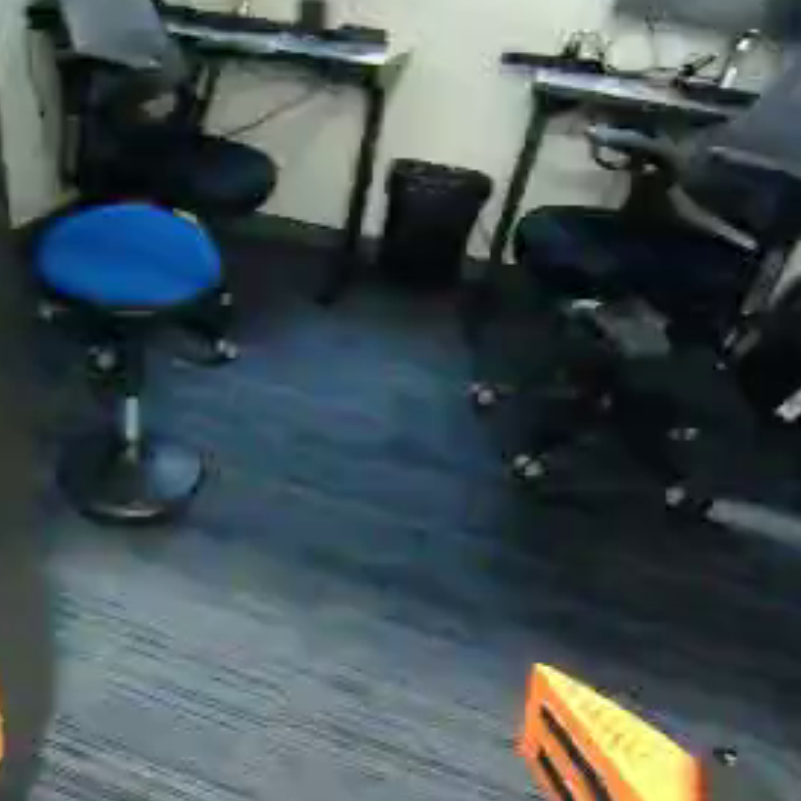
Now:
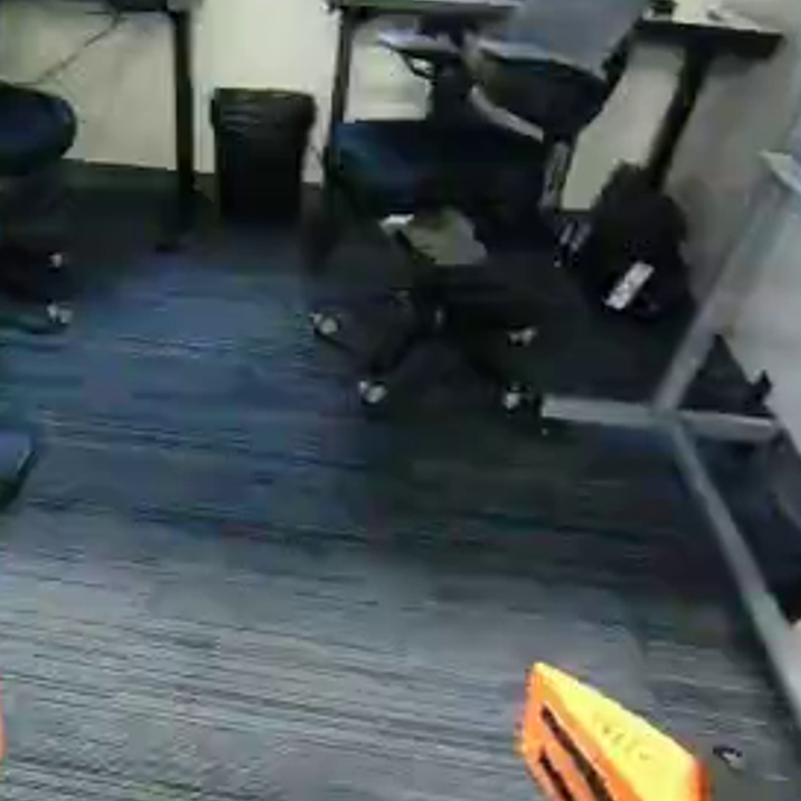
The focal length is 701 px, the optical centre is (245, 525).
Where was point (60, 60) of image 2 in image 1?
[257, 119]
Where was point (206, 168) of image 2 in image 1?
[373, 232]
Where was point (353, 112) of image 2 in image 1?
[535, 196]
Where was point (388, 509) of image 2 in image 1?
[545, 586]
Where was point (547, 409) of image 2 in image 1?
[715, 512]
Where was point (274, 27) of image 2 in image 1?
[464, 109]
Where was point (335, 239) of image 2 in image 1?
[492, 315]
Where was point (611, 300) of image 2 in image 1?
[781, 411]
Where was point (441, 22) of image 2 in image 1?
[634, 120]
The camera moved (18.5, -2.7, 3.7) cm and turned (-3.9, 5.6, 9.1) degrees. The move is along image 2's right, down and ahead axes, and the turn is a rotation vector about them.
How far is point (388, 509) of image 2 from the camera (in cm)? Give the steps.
In image 1: (545, 586)
Lens distortion: small
Without the rotation = (545, 586) rotated by (3.9, -5.6, -9.1) degrees = (469, 496)
Disparity in x = 469 − 388 = 81 px
Pixels from centre = 469 − 245 = 224 px
Depth = (focal length × move right − pixels from centre × move ahead) ÷ disparity = (701 × 18.5 − 224 × 3.7) ÷ 81 = (12968.5 − 828.8) ÷ 81 = 12139.7 ÷ 81 = 149.9 cm
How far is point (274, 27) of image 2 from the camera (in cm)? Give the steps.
In image 1: (464, 109)
Lens distortion: small
Without the rotation = (464, 109) rotated by (3.9, -5.6, -9.1) degrees = (326, 26)
Disparity in x = 326 − 274 = 52 px
Pixels from centre = 326 − 245 = 81 px
Depth = (focal length × move right − pixels from centre × move ahead) ÷ disparity = (701 × 18.5 − 81 × 3.7) ÷ 52 = (12968.5 − 299.7) ÷ 52 = 12668.8 ÷ 52 = 243.6 cm
